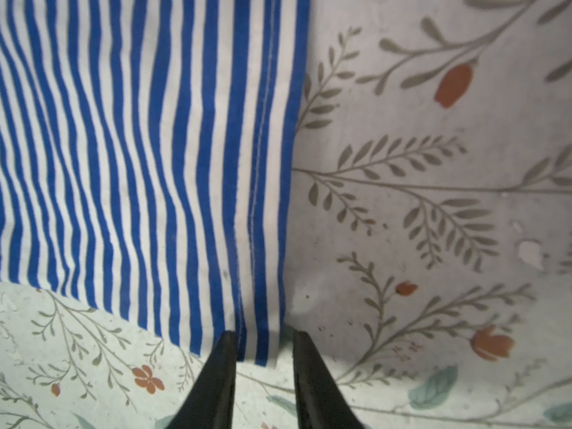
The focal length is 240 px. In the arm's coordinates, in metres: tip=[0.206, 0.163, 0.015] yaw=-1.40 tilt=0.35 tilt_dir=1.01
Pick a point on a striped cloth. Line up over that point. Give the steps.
Striped cloth: at (111, 117)
Going straight down, the gripper lands at: (269, 337)
Gap right in the picture ≈ -0.067 m
Gap up in the picture ≈ 0.083 m
Picture right, in the arm's axes = (cos(yaw), sin(yaw)) = (cos(-1.40), sin(-1.40)) = (0.170, -0.985)
Picture up, in the arm's axes = (-sin(yaw), cos(yaw)) = (0.985, 0.170)
Move = gap right × picture right + gap up × picture up = -0.067 × (0.170, -0.985) + 0.083 × (0.985, 0.170) = (0.070, 0.080) m
New position = tip + move = (0.206, 0.163) + (0.070, 0.080) = (0.276, 0.243) m
Length of the move = √(0.070² + 0.080²) = 0.106 m
Lined up before the move (within 0.02 m)? 0.106 ≥ 0.02, so no
